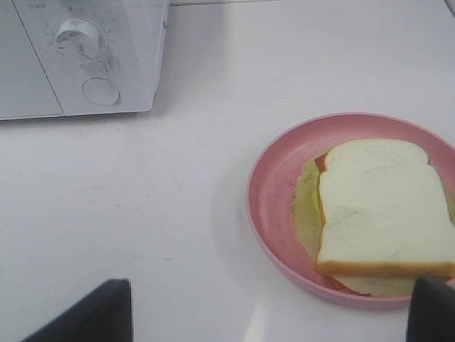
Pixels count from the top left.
Measured along the approach axis, the fingertips are short of the pink plate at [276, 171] by 33.5 centimeters.
The white microwave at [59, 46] lies ahead of the gripper tips, along the gripper axis, by 34.7 centimeters.
Lining my fingers up with the white microwave takes a sideways move of 18.1 centimeters to the left.
